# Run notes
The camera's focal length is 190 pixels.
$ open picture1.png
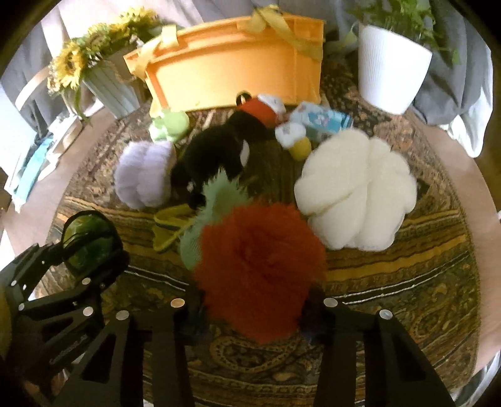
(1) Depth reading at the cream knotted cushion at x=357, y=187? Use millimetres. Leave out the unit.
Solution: 113
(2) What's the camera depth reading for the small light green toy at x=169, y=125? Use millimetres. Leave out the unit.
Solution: 223
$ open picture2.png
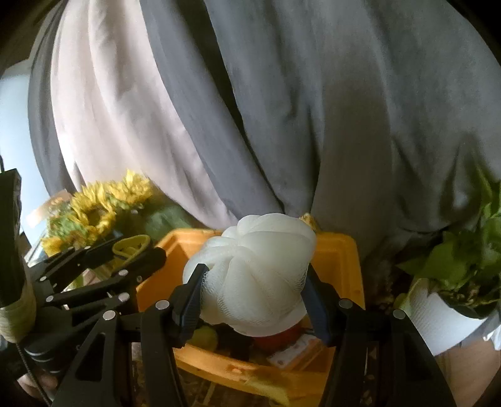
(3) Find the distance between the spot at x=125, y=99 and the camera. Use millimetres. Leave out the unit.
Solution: 247
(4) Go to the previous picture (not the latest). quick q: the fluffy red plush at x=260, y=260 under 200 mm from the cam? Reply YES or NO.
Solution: YES
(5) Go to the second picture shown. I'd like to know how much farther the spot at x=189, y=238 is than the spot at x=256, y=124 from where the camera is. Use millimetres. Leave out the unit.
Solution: 88
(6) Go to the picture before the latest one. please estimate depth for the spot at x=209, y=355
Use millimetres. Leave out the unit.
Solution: 119
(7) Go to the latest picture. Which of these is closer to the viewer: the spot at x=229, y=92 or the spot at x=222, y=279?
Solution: spot at x=222, y=279
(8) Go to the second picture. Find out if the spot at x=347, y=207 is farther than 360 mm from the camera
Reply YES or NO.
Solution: NO
